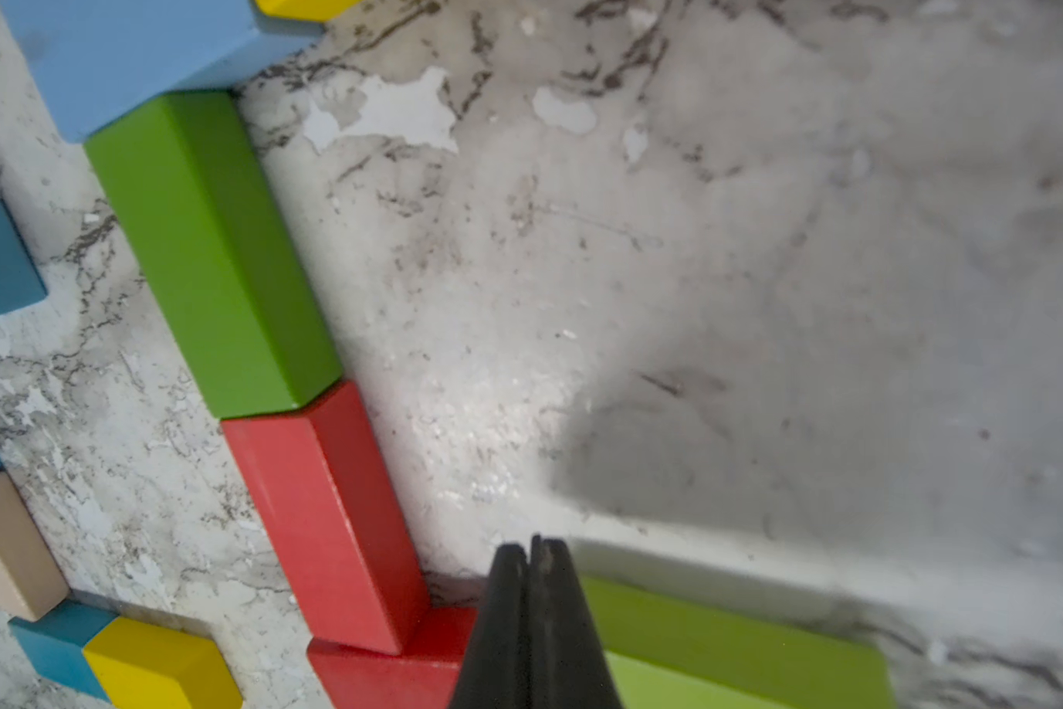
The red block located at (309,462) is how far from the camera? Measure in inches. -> 4.3 inches from the camera.
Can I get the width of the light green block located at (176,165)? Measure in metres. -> My estimate is 0.032 metres.
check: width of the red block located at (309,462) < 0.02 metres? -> no
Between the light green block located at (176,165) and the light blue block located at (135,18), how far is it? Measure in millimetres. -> About 23 millimetres apart.
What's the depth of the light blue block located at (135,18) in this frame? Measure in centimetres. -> Roughly 8.8 centimetres from the viewpoint.
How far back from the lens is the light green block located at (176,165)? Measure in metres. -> About 0.096 metres from the camera.
